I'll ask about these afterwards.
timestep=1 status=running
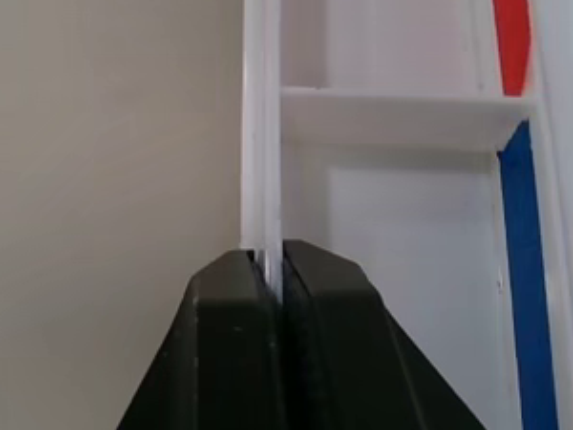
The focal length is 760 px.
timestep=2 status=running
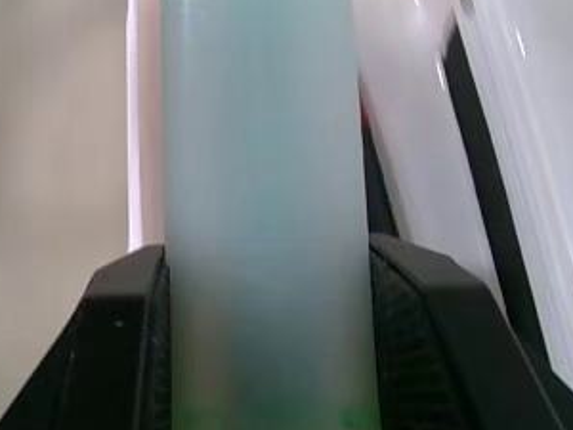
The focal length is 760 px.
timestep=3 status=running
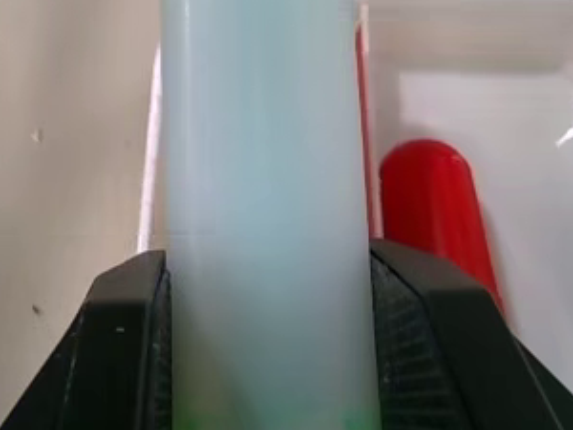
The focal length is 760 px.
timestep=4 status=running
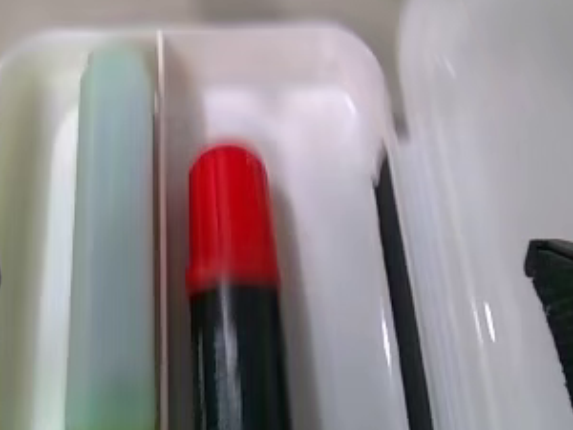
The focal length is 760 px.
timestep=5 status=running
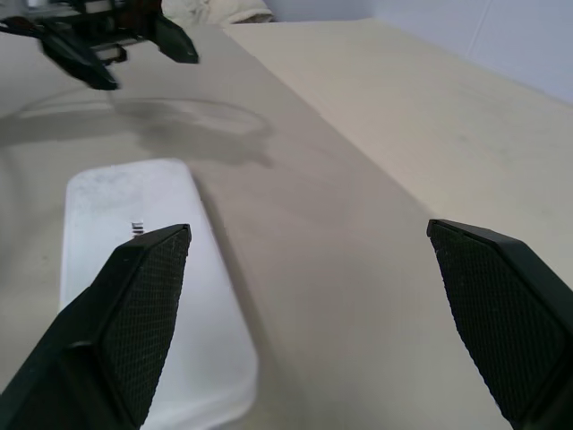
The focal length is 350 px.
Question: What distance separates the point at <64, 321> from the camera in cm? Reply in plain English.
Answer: It's about 5.9 cm away.

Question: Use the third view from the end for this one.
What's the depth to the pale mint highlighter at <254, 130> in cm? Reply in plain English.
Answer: Approximately 9.3 cm.

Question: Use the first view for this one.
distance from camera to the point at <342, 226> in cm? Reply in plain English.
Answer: 11.5 cm or so.

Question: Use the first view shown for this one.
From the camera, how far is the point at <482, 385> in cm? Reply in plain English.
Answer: 10.8 cm from the camera.

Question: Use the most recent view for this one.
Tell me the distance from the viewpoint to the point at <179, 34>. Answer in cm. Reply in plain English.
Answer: About 29.9 cm.

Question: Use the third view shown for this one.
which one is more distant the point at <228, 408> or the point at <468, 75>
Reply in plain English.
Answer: I think the point at <468, 75>.

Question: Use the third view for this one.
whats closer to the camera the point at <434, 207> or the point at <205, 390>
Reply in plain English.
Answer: The point at <205, 390>.

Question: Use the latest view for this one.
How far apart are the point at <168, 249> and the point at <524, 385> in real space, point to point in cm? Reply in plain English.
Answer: Somewhere around 7.8 cm.

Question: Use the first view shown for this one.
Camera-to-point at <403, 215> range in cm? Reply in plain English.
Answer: The depth is 11.6 cm.

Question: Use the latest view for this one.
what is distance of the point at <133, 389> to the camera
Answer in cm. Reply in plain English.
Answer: About 6.5 cm.

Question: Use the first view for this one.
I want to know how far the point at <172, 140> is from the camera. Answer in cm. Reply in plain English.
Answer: The point at <172, 140> sits about 12.3 cm away.

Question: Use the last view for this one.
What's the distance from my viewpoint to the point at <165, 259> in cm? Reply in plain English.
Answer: Looks like 8.3 cm.

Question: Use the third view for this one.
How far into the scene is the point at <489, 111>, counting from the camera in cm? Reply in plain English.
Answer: Approximately 18.0 cm.

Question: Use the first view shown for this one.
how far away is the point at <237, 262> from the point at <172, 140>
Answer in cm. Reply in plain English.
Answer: 4.2 cm

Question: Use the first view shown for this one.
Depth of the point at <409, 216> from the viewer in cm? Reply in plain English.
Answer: Maybe 11.6 cm.

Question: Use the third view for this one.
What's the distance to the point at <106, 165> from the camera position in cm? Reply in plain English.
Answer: 16.9 cm.

